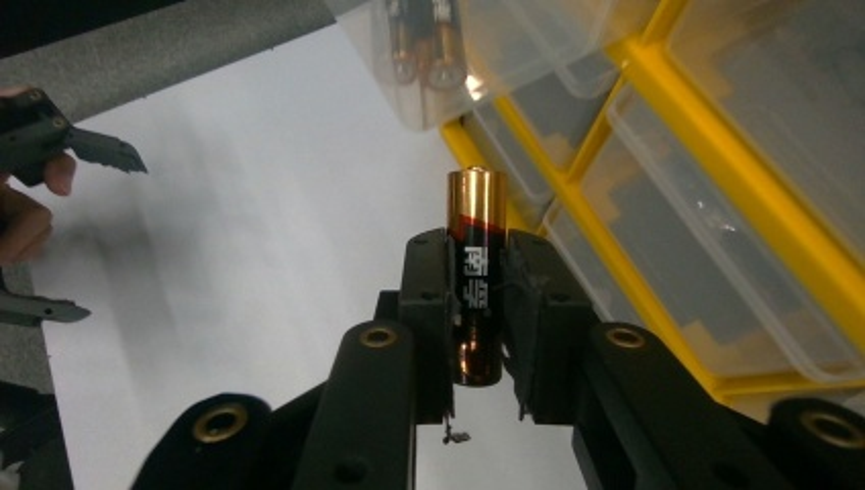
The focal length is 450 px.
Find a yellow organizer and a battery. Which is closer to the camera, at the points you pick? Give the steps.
Yellow organizer: at (676, 154), depth ≈ 15.2 cm
Battery: at (476, 184), depth ≈ 8.9 cm
Comparison: 8.9 < 15.2
Closer to the camera: battery
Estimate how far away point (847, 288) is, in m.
0.119
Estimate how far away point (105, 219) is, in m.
0.368
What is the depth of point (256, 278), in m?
0.348
